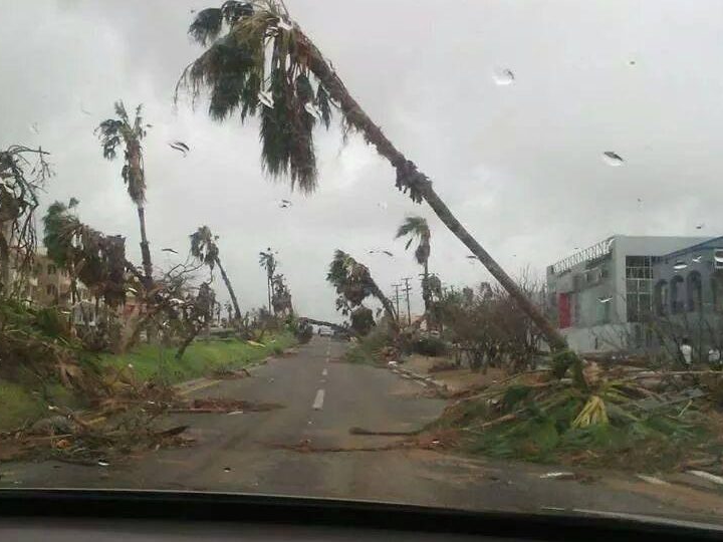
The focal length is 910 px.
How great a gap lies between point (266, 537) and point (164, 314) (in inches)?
1017

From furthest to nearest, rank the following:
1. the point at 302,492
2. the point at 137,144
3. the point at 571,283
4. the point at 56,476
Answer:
the point at 571,283, the point at 137,144, the point at 56,476, the point at 302,492

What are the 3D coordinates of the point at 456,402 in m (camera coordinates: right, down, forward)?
(1.61, 2.25, 15.59)

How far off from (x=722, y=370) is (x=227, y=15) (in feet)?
38.0

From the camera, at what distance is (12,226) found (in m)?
14.6

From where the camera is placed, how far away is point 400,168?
18941mm

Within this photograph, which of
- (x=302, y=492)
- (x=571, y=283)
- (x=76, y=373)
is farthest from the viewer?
(x=571, y=283)

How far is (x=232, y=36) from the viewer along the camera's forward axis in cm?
1685

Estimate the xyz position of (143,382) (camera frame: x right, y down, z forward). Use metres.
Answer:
(-4.98, 2.55, 20.61)

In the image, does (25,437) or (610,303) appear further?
(610,303)

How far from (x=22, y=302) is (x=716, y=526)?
57.2 ft

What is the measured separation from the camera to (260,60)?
56.4 ft

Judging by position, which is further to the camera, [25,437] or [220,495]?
[25,437]

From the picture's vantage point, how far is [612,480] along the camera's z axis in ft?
33.2

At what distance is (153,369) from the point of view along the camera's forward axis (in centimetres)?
2680

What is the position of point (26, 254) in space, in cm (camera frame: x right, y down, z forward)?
(-573, -28, 1537)

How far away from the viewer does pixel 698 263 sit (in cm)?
4094

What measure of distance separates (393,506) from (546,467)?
6.65m

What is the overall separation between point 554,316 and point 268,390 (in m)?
17.1

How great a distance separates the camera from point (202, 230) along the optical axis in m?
65.4

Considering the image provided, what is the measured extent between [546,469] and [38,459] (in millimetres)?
5975

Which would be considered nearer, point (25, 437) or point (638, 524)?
point (638, 524)

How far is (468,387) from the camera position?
21153 millimetres
